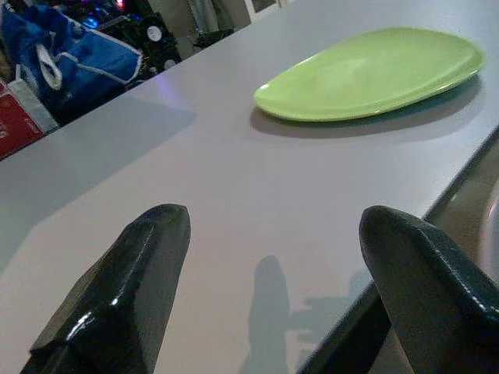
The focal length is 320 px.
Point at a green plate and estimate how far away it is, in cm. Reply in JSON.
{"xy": [374, 70], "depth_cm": 34.8}
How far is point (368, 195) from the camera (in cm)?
20.8
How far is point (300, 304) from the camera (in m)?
0.16
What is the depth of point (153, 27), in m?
1.04
